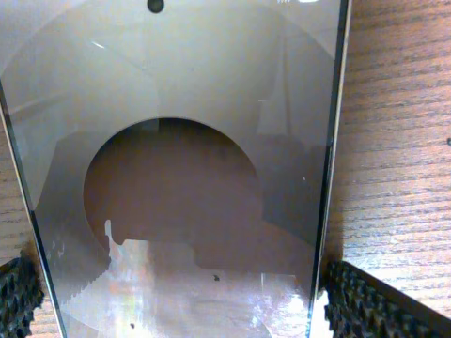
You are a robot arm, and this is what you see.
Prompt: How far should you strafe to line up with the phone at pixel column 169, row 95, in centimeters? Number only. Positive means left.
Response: +0.3

